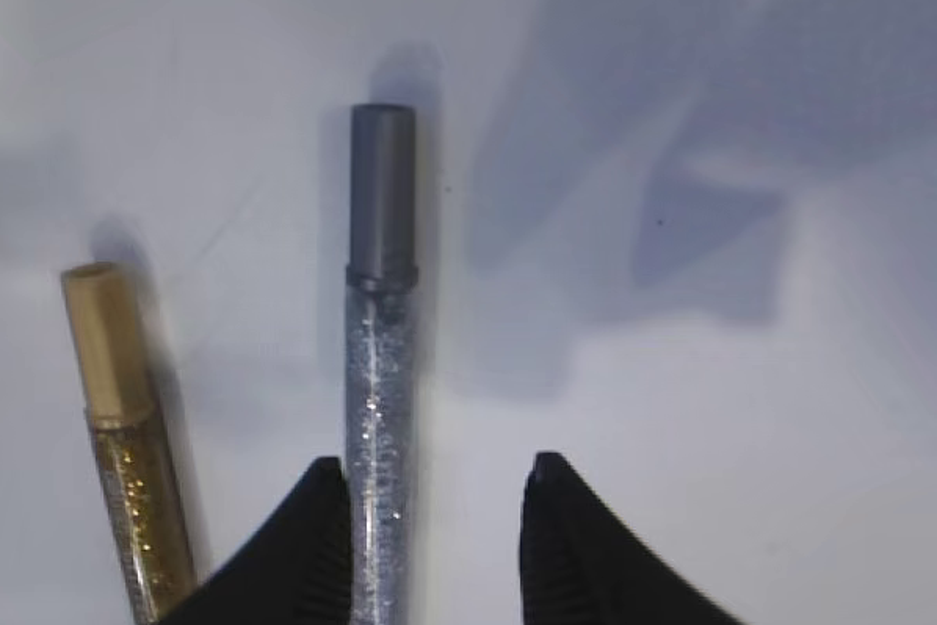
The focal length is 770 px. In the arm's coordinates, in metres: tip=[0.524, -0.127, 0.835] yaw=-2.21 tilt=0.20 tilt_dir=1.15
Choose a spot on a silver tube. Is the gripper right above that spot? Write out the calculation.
Silver tube: pixel (376, 423)
Going straight down, the gripper lands at: (468, 348)
Error right in the image ≈ -0.018 m
Error up in the image ≈ -0.013 m
Image right, in the arm's axes = (cos(yaw), sin(yaw)) = (cos(-2.21), sin(-2.21)) = (-0.597, -0.803)
Image up, in the arm's axes = (-sin(yaw), cos(yaw)) = (0.803, -0.597)
Move = error right × image right + error up × image up = -0.018 × (-0.597, -0.803) + (-0.013) × (0.803, -0.597) = (0.000, 0.022) m
New position = tip + move = (0.524, -0.127) + (0.000, 0.022) = (0.524, -0.105) m
Length of the move = √(0.000² + 0.022²) = 0.022 m
Lined up (within 0.02 m)? 0.022 ≥ 0.02, so no
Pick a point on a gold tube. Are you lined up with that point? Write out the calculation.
Gold tube: pixel (127, 456)
Going straight down, the gripper lands at: (468, 348)
Error right in the image ≈ -0.071 m
Error up in the image ≈ -0.024 m
Image right, in the arm's axes = (cos(yaw), sin(yaw)) = (cos(-2.21), sin(-2.21)) = (-0.597, -0.803)
Image up, in the arm's axes = (-sin(yaw), cos(yaw)) = (0.803, -0.597)
Move = error right × image right + error up × image up = -0.071 × (-0.597, -0.803) + (-0.024) × (0.803, -0.597) = (0.023, 0.071) m
New position = tip + move = (0.524, -0.127) + (0.023, 0.071) = (0.547, -0.056) m
Length of the move = √(0.023² + 0.071²) = 0.075 m
Lined up (within 0.02 m)? 0.075 ≥ 0.02, so no
